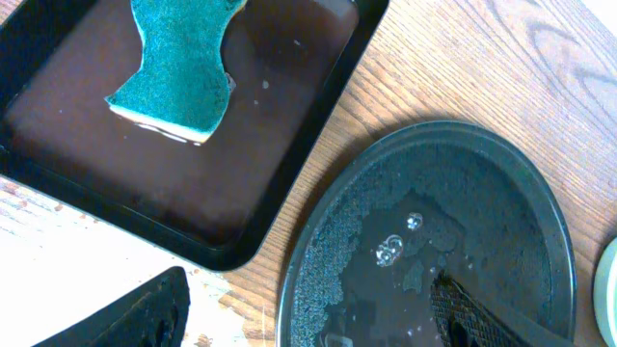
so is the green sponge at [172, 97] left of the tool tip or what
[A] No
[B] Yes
[B]
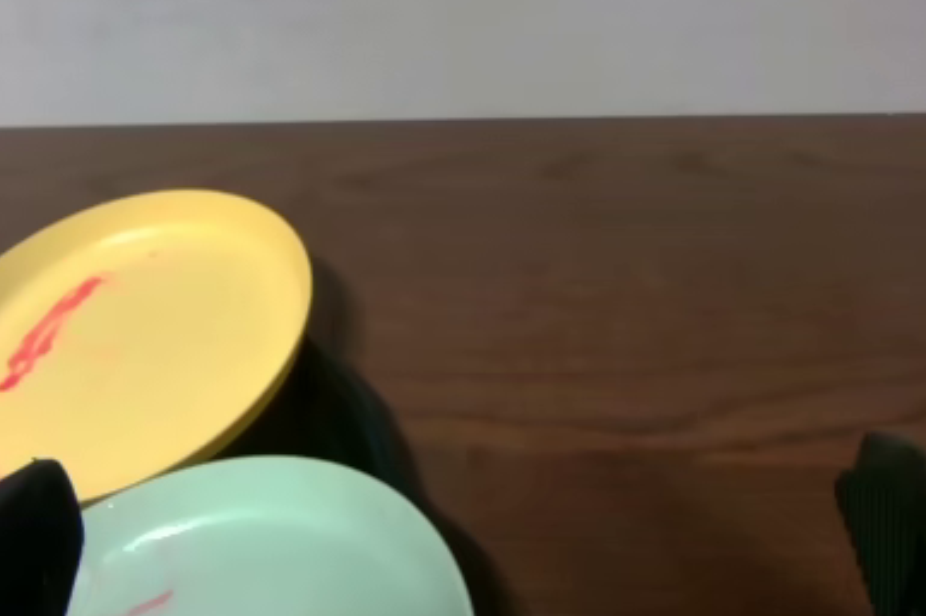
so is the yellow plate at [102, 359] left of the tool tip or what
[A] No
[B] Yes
[B]
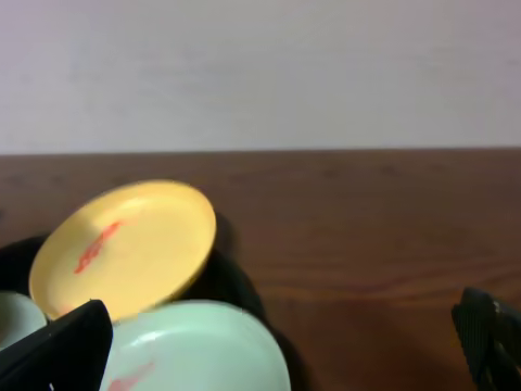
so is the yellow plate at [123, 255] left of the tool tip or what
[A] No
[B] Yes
[B]
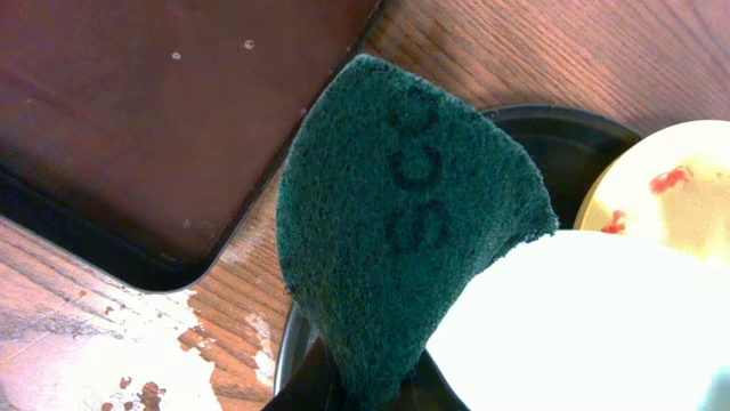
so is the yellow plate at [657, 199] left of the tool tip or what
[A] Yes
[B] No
[B]
